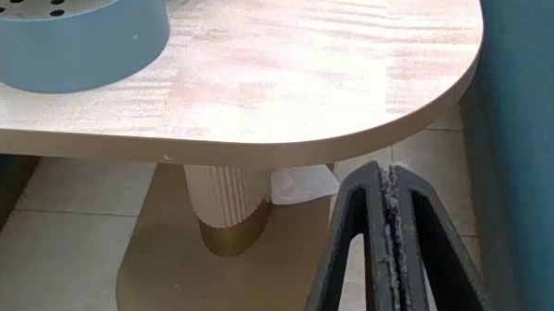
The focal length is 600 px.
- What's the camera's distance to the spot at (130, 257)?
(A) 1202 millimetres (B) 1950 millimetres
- (A)
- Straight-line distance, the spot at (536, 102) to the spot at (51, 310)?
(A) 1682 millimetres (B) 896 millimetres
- (B)
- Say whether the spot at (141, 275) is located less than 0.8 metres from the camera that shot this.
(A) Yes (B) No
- (B)
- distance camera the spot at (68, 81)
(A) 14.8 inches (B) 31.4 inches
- (A)
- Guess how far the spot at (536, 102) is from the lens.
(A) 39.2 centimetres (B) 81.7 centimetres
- (B)
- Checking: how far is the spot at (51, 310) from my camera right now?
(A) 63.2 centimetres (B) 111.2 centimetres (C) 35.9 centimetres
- (B)
